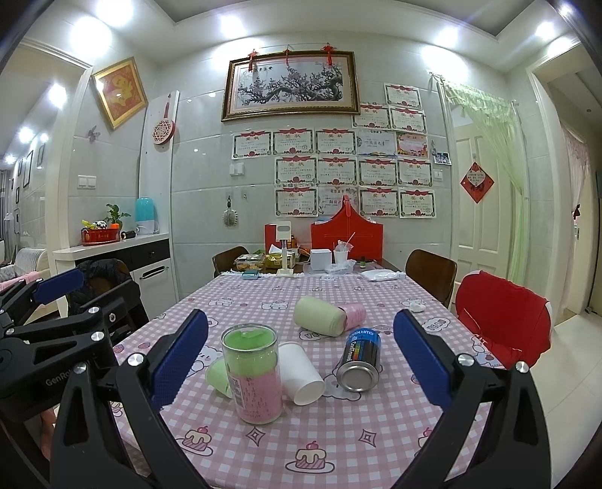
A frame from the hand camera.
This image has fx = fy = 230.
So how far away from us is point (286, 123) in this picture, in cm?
Roughly 142.3 cm from the viewpoint.
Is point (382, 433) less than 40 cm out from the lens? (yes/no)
Yes.
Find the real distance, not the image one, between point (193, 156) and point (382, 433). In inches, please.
It's about 71.4 in.
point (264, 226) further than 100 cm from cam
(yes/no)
Yes.
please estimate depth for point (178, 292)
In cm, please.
Close to 165.8 cm.
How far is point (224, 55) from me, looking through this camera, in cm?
It's about 137.0 cm away.
